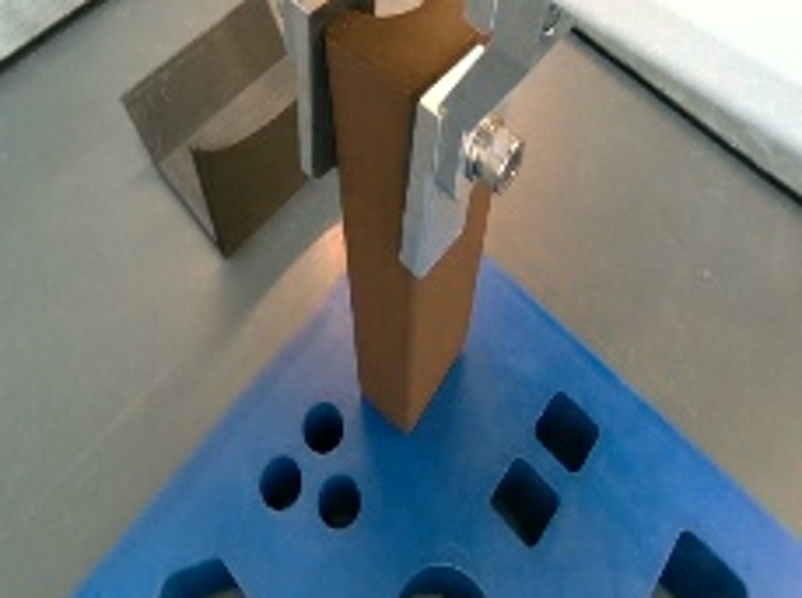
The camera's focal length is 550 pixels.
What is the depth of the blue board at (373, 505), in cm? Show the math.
True size ≈ 25.7 cm
Edge pixels: (152, 505), (754, 505)
Size in the image = 754 - 152 = 602 px
Distance = focal length · true size / size in the image = 550 · 25.7 / 602 = 23.5 cm
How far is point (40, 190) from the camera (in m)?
0.378
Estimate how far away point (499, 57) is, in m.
0.099
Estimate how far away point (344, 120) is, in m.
0.143
